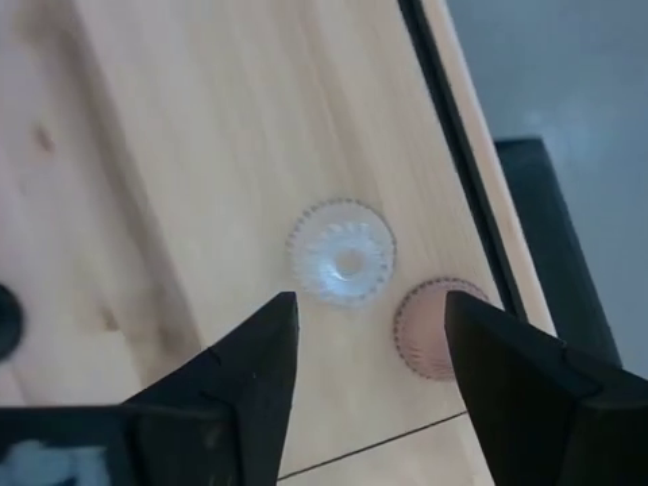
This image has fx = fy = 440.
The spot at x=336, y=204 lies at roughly 28.6 cm from the camera.
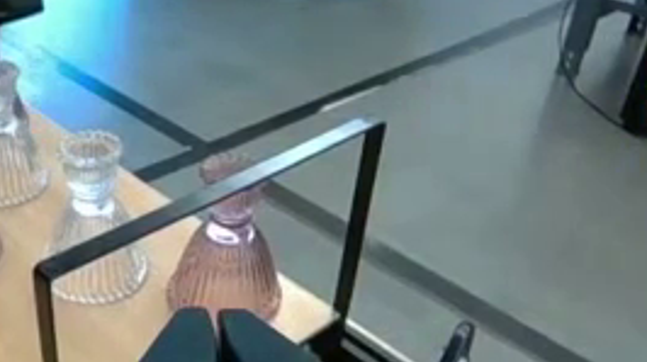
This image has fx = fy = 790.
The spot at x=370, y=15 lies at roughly 369.7 cm from the camera.
